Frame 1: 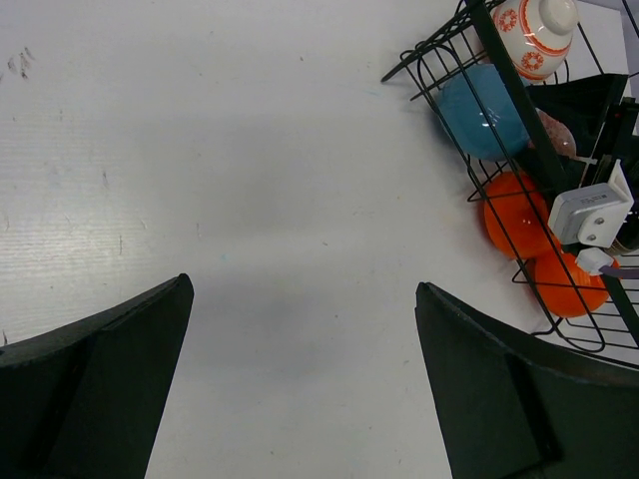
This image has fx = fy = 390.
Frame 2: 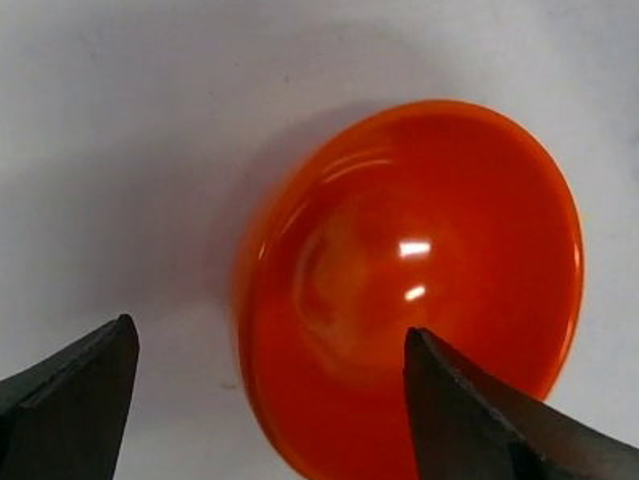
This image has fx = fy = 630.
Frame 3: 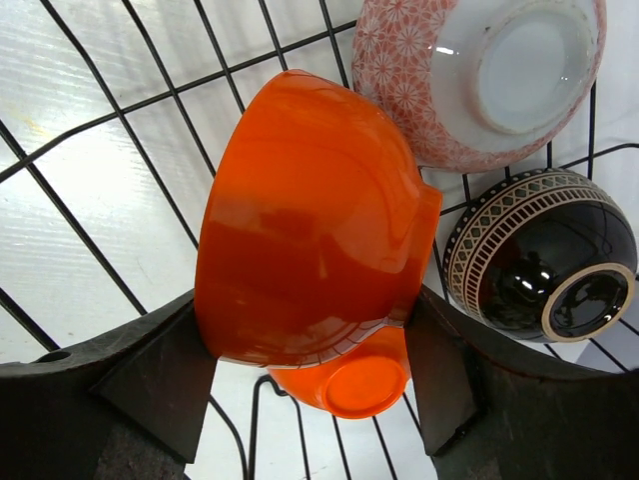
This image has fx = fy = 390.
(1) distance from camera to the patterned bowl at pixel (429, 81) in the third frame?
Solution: About 0.157 m.
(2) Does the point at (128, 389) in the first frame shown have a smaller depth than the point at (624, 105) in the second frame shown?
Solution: Yes.
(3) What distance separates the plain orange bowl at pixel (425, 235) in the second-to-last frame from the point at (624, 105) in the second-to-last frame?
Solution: About 0.130 m.
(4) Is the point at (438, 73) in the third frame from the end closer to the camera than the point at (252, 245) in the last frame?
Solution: No.
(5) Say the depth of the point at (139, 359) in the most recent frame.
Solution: About 0.083 m.
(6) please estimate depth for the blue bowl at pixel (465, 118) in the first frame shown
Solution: About 0.415 m.
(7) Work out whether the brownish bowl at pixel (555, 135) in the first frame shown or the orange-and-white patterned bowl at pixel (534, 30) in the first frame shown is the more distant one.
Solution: The orange-and-white patterned bowl.
